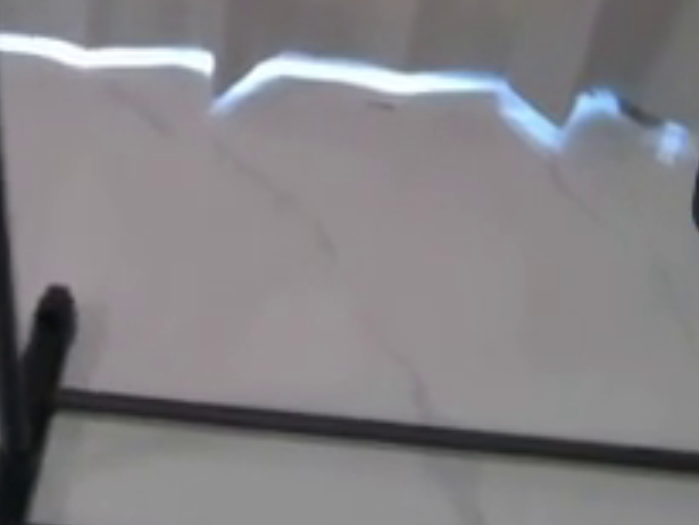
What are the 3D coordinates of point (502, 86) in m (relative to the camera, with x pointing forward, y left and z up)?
(1.432, -0.191, 0.224)

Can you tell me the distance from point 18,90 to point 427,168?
49.1 cm

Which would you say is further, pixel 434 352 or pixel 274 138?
pixel 274 138

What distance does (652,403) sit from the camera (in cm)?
109.0

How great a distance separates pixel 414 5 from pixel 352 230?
11.80 inches

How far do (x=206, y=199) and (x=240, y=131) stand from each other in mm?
131

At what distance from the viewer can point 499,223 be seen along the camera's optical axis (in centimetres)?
125.0

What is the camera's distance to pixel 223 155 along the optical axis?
126.1cm

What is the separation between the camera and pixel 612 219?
1.28m

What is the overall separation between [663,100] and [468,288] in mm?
407

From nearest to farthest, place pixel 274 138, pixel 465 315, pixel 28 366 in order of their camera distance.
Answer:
1. pixel 28 366
2. pixel 465 315
3. pixel 274 138

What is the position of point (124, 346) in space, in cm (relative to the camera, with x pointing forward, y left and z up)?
(103.1, 20.9, -7.7)

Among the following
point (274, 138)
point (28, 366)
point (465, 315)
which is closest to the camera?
point (28, 366)

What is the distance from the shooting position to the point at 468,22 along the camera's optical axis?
1.34 m

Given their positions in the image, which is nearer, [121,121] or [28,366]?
[28,366]

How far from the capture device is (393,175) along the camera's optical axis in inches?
50.47

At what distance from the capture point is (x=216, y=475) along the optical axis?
943mm

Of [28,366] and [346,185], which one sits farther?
[346,185]

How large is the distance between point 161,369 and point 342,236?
26.8cm

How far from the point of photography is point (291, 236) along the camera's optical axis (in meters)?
1.18

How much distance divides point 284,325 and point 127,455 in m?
0.22

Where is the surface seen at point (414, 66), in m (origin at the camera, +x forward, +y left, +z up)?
(1.374, -0.078, 0.242)

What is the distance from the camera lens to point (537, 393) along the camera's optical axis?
3.529 ft
